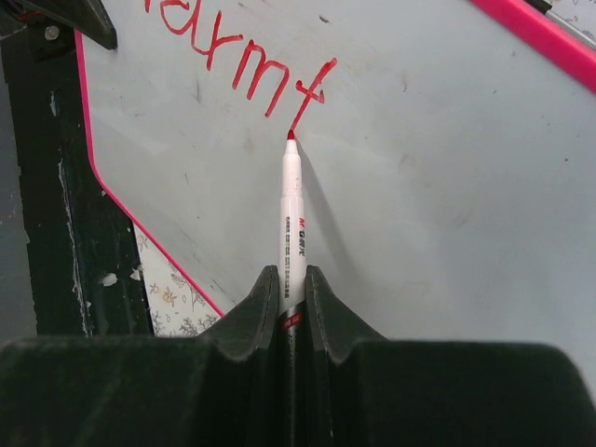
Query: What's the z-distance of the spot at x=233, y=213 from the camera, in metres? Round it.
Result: ~0.22 m
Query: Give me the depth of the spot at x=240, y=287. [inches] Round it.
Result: ~10 in
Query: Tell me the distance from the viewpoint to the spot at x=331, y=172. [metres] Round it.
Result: ~0.15 m
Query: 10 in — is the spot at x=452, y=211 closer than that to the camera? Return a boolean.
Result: true
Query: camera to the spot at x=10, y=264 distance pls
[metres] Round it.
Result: ~0.38 m
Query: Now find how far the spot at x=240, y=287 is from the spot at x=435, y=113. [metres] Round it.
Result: ~0.18 m
